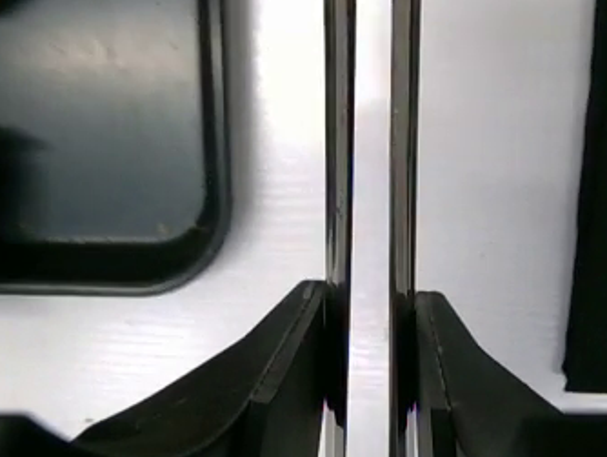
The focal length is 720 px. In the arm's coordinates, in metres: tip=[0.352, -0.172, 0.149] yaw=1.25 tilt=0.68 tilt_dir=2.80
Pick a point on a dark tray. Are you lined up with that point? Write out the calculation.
Dark tray: pixel (91, 88)
Spot straight below the gripper: (378, 194)
Error right in the picture ≈ -0.113 m
Error up in the picture ≈ 0.041 m
Picture right, in the arm's axes = (cos(yaw), sin(yaw)) = (cos(1.25), sin(1.25)) = (0.315, 0.949)
Picture up, in the arm's axes = (-sin(yaw), cos(yaw)) = (-0.949, 0.315)
Move = error right × picture right + error up × picture up = -0.113 × (0.315, 0.949) + 0.041 × (-0.949, 0.315) = (-0.075, -0.094) m
Target = tip + move = (0.352, -0.172) + (-0.075, -0.094) = (0.277, -0.266) m
Length of the move = √((-0.075)² + (-0.094)²) = 0.120 m
Lined up (within 0.02 m)? 0.120 ≥ 0.02, so no
